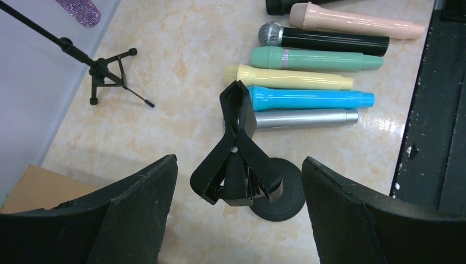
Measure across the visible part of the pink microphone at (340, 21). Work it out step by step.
Physical size ≈ 23.2 cm
Edge pixels: (290, 12), (418, 37)
Apparent size = √((418 − 290)² + (37 − 12)²) = 130 px
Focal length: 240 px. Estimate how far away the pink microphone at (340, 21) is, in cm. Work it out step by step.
Depth = focal length × physical size ÷ apparent size = 240 × 23.2 ÷ 130 = 42.8 cm
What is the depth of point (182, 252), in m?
0.431
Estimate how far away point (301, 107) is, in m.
0.426
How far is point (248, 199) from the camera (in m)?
0.125
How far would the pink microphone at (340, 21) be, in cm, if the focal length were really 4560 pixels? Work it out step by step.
Depth = focal length × physical size ÷ apparent size = 4560 × 23.2 ÷ 130 = 813.8 cm
